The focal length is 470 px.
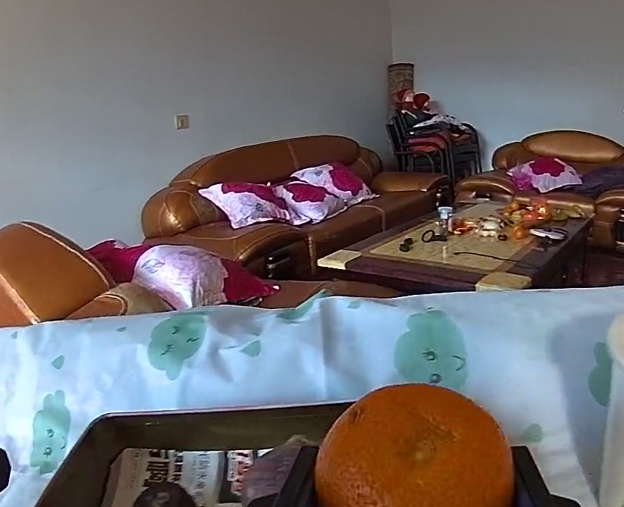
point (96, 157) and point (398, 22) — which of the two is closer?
point (96, 157)

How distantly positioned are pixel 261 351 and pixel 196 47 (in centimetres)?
306.9

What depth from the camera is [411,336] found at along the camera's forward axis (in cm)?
28.4

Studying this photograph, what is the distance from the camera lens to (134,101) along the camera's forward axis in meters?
2.604

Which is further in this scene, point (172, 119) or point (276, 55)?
point (276, 55)

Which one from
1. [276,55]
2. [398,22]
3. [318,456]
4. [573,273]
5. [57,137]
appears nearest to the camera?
[318,456]

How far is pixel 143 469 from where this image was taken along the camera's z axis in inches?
9.96

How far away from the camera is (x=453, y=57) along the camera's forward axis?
13.666 ft

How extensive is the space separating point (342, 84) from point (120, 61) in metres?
2.119

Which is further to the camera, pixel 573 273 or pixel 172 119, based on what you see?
pixel 172 119

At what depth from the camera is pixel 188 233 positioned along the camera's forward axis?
8.026 feet

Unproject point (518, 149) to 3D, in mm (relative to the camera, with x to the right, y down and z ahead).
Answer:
(1693, -940, 3628)

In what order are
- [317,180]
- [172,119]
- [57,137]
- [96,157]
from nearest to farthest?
1. [57,137]
2. [96,157]
3. [172,119]
4. [317,180]

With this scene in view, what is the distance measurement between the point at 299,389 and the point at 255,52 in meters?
3.418

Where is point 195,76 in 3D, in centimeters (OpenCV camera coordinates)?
(-81.1, -119.7, 291.5)

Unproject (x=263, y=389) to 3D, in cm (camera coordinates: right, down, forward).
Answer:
(-3.2, 8.2, 28.0)

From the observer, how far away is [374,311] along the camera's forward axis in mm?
305

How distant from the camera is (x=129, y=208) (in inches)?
104.63

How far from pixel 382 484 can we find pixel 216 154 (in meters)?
2.997

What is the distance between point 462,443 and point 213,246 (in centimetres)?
217.1

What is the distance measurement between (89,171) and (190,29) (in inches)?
45.58

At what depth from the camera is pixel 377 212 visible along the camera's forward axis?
2866mm

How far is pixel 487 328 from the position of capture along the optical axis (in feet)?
0.900
